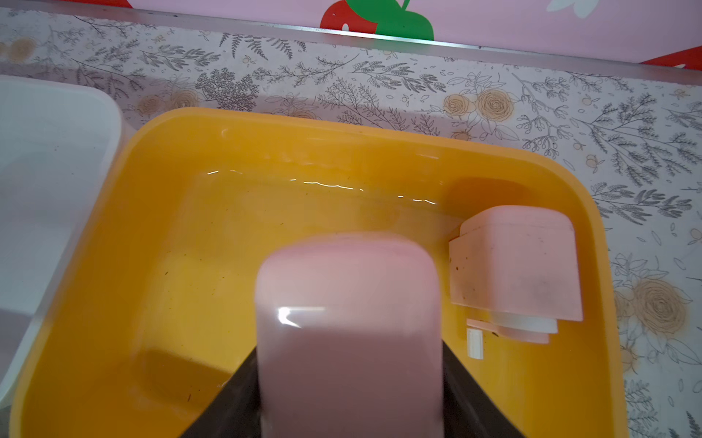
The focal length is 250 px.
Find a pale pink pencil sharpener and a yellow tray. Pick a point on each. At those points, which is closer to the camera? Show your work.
Pale pink pencil sharpener: pixel (313, 320), depth ≈ 7.0 cm
Yellow tray: pixel (223, 184), depth ≈ 25.8 cm
Compare the depths: 7.0 < 25.8
Answer: pale pink pencil sharpener
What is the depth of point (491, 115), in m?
0.266
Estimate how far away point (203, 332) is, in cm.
22.1
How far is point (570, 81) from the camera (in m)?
0.273
